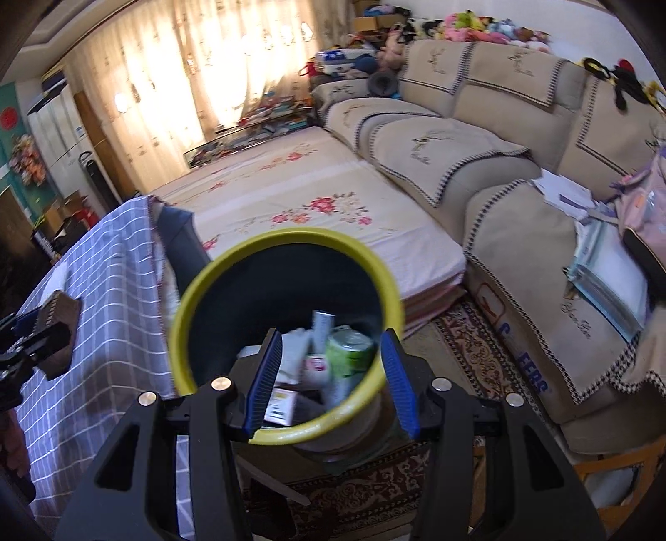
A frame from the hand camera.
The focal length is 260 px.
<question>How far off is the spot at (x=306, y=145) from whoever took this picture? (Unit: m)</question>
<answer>Roughly 1.76 m</answer>
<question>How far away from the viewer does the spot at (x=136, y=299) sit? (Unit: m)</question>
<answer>Roughly 0.25 m</answer>
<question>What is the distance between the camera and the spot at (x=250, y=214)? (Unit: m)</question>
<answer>Roughly 1.24 m</answer>
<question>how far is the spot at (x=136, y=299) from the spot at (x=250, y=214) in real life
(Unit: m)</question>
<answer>Roughly 1.05 m</answer>
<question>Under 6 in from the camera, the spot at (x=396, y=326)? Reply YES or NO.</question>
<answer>NO</answer>
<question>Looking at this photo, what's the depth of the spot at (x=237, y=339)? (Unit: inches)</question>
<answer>Roughly 12 in</answer>
